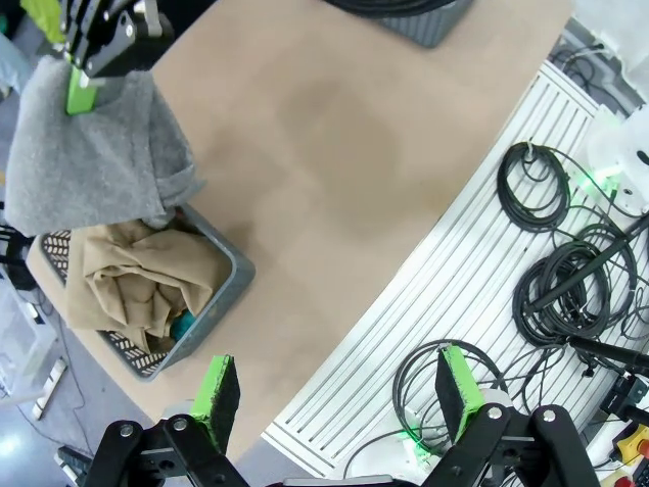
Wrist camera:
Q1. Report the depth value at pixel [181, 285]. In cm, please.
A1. 41.8 centimetres

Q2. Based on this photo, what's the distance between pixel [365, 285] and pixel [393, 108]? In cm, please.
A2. 28.4 centimetres

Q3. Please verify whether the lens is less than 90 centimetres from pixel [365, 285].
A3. Yes

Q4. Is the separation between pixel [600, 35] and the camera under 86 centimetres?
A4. No

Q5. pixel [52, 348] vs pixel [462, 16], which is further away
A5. Pixel [52, 348]

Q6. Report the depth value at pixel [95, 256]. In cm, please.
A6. 39.2 centimetres

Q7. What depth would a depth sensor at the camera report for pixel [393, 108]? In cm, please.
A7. 56.6 centimetres

